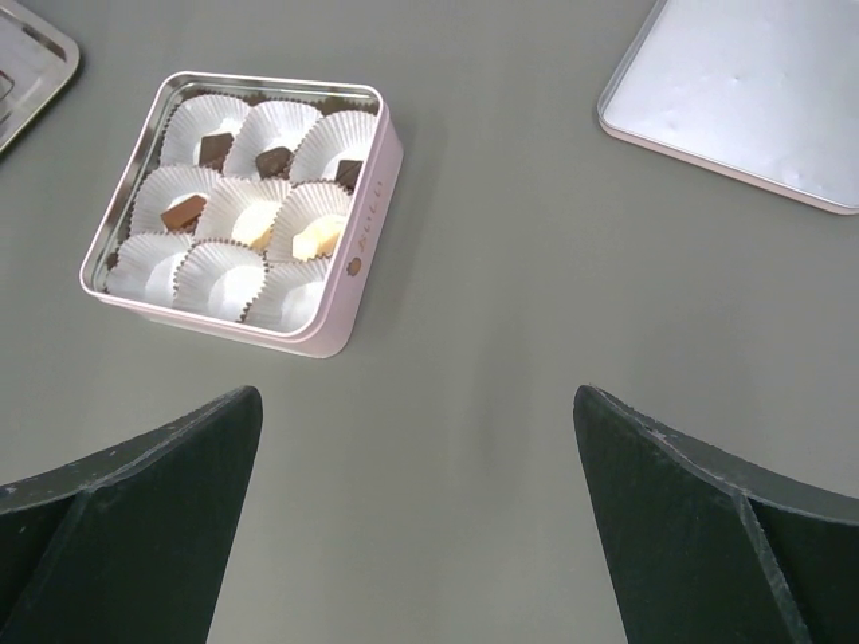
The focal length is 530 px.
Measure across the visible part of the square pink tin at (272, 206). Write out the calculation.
Real size ≈ 19.2 cm
Opposite edges: (128, 164), (379, 238)
Size in pixels = sqrt((379 - 128)^2 + (238 - 164)^2) = 262 px
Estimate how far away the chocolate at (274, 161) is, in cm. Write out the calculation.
Real size ≈ 2.6 cm
Opposite edges: (257, 164), (290, 160)
Size in pixels = sqrt((290 - 257)^2 + (164 - 160)^2) = 33 px
Distance from the camera = focal length * real size / size in pixels = 530 * 2.6 / 33 = 41.8 cm
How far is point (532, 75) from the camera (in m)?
0.394
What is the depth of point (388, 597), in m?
0.308
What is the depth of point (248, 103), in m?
0.401
